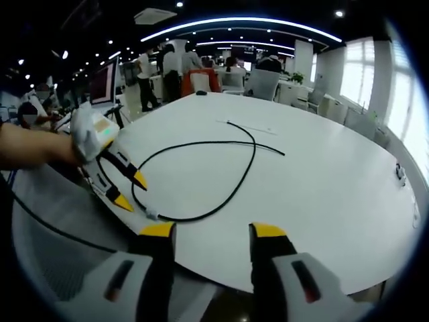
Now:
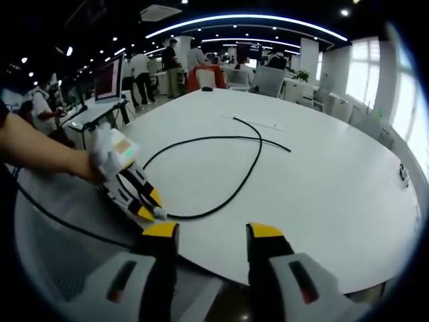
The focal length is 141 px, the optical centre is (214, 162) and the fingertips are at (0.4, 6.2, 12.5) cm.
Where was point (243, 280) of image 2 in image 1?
[240, 284]
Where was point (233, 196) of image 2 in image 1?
[228, 200]
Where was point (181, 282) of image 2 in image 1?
[177, 286]
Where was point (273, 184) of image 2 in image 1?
[268, 187]
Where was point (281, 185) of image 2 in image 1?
[276, 188]
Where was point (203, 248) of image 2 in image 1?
[198, 252]
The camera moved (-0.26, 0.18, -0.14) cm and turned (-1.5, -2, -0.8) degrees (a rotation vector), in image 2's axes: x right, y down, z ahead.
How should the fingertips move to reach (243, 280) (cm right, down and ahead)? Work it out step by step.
Same point in image 1: (240, 284)
Lens distortion: too large to triangulate
Estimated depth ≈ 17.5 cm
Right of the camera ≈ 5.0 cm
Down from the camera ≈ 20.1 cm
Offset = (right, down, depth) - fingertips = (5.0, 20.1, 17.5) - (0.4, 6.2, 12.5) = (4.6, 13.9, 5.0) cm
Between the fingers? no
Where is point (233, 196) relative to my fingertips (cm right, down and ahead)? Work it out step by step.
Same point in image 1: (228, 200)
Lens distortion: small
With the camera's turn undone = (228, 200) rotated by (1.5, 2, 0.8) degrees = (232, 196)
Shift in x = 232 - 233 = -1 px, too small to triangulate
Estimated depth ≈ 31.2 cm
Right of the camera ≈ 4.4 cm
Down from the camera ≈ 7.8 cm
Offset = (right, down, depth) - fingertips = (4.4, 7.8, 31.2) - (0.4, 6.2, 12.5) = (4.0, 1.6, 18.7) cm
Between the fingers? no
